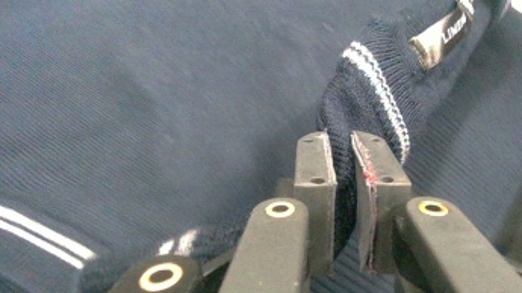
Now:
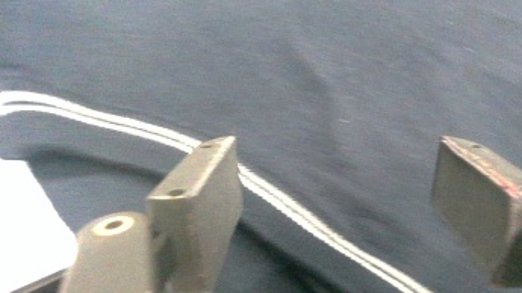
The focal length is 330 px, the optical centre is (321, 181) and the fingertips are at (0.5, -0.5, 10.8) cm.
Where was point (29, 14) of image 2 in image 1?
out of view
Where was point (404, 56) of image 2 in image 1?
[252, 47]
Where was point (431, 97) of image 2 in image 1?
[277, 90]
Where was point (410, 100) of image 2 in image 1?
[252, 98]
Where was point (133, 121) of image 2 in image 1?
out of view
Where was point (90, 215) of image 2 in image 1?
out of view
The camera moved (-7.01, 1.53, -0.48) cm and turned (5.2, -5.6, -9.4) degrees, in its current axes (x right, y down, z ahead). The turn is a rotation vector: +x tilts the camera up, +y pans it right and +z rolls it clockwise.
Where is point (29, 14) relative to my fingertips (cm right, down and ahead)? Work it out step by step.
Same point in image 1: out of view, so can't triangulate
Depth by eye ≈ 18.6 cm
Right of the camera ≈ -16.6 cm
Down from the camera ≈ -9.5 cm
From the fingertips = (right, down, depth) - fingertips = (-16.6, -9.5, 18.6) - (0.5, -0.5, 10.8) = (-17.1, -9.0, 7.8) cm
Is that point where the fingertips would close? no
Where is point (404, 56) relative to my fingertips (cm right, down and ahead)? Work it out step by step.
Same point in image 1: (252, 47)
Lens distortion: small
Corrected for the turn = (252, 47) rotated by (-5.2, 5.6, 9.4) degrees = (306, 76)
Parallax in x = 306 - 404 = -98 px
Pixels from centre = 306 - 321 = -15 px
Depth = (focal length * move right - pixels from centre * move ahead) / parallax = (330 * (-7.01) - (-15) * (-0.48)) / (-98) = (-2313.3 - 7.2) / (-98) = -2320.5 / (-98) = 23.7 cm
Right of the camera ≈ 6.1 cm
Down from the camera ≈ -9.1 cm
From the fingertips = (right, down, depth) - fingertips = (6.1, -9.1, 23.7) - (0.5, -0.5, 10.8) = (5.6, -8.6, 12.9) cm
Is that point where the fingertips would close? no
